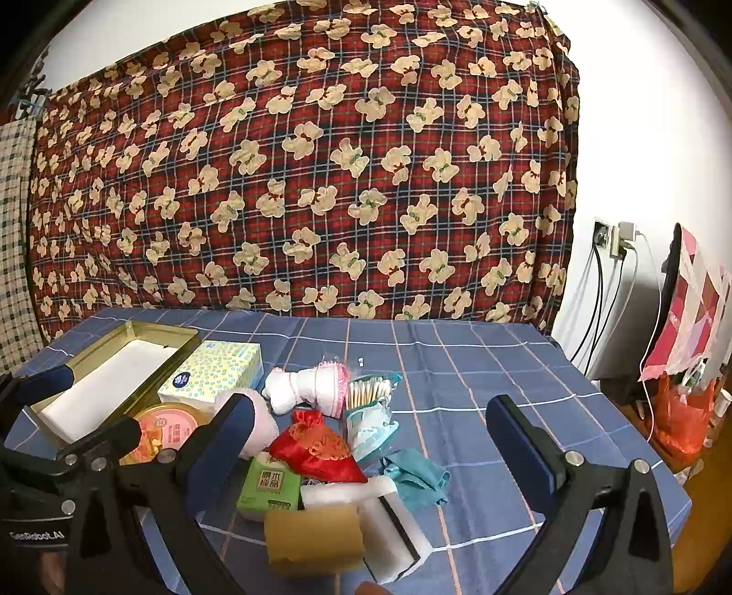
<question>What distance is the surface at <524, 203> from the camera at?</question>
<answer>52.2 centimeters</answer>
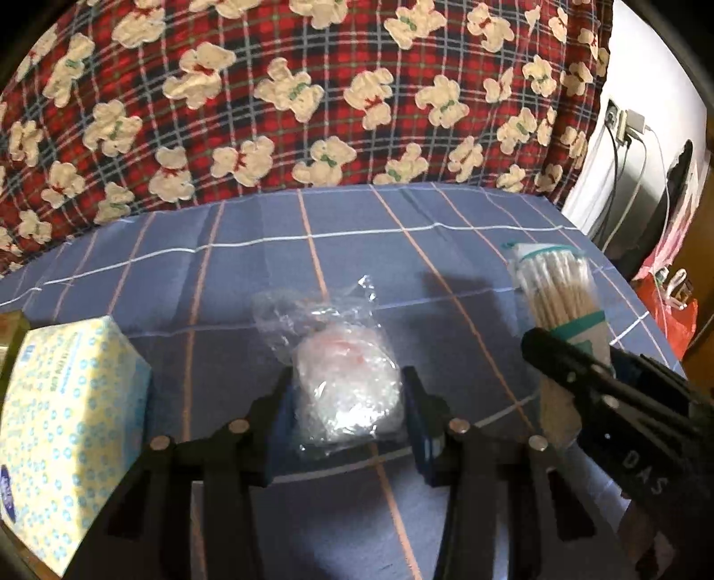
<question>What distance is the surface at <265, 516> from the camera at?</question>
<answer>8.9 centimeters</answer>
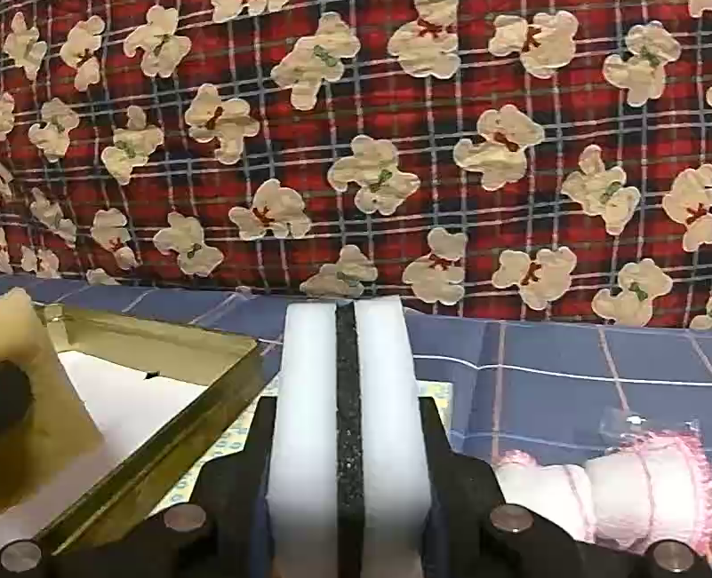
<question>What distance is the surface at <504, 1> from the camera at?</question>
<answer>38.6 centimeters</answer>
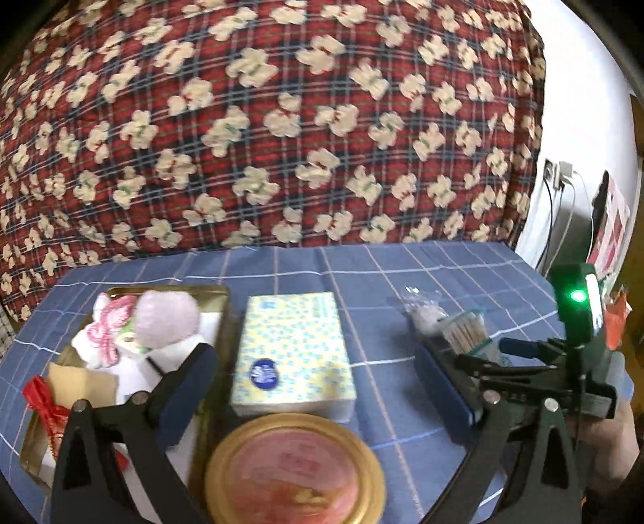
<question>What distance is the surface at <184, 243> from the camera at?</question>
<answer>42.5 centimeters</answer>
